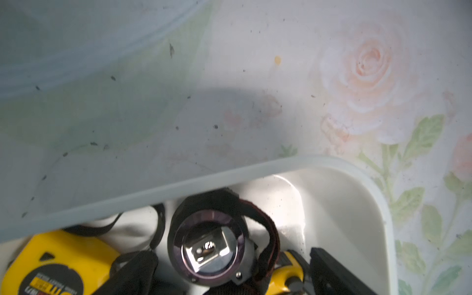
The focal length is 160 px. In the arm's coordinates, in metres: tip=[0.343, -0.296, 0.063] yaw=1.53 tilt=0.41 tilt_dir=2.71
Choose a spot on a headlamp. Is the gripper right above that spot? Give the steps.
Headlamp: pixel (209, 250)
Going straight down, the gripper lands at: (228, 241)
Gap right in the picture ≈ -0.012 m
Gap up in the picture ≈ -0.004 m
Picture right, in the arm's axes = (cos(yaw), sin(yaw)) = (cos(1.53), sin(1.53)) = (0.041, 0.999)
Picture up, in the arm's axes = (-sin(yaw), cos(yaw)) = (-0.999, 0.041)
Move = gap right · picture right + gap up · picture up = -0.012 · (0.041, 0.999) + (-0.004) · (-0.999, 0.041) = (0.004, -0.012) m
Goal = tip + move = (0.343, -0.296) + (0.004, -0.012) = (0.347, -0.308) m
Length of the move = √(0.004² + (-0.012)²) = 0.013 m
Lined up (within 0.02 m)? 0.013 < 0.02, so yes
